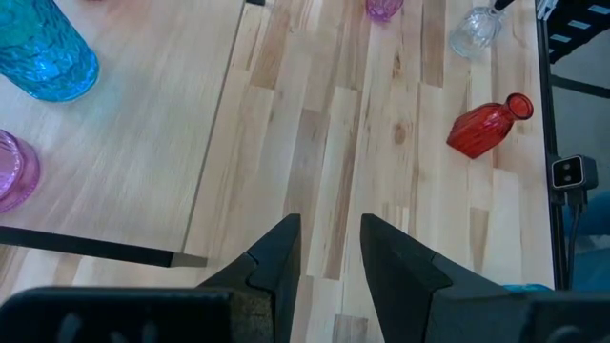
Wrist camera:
1. How far off is the teal diamond-patterned vase located at (48,57) from the fingertips in each gripper direction? (in centimeters) Tell me briefly.
19.4 cm left, 5.9 cm up and 13.4 cm forward to get there.
2. Along the line the hand is pointing, how far ahead of the fingertips does the pink vase located at (20,167) lie? (in centimeters) Tell me briefly.
Roughly 11.6 cm ahead of the tips.
3. how far sideways is the pink vase located at (20,167) from the tool tip
(in centimeters) Tell me briefly.
Roughly 22.1 cm left.
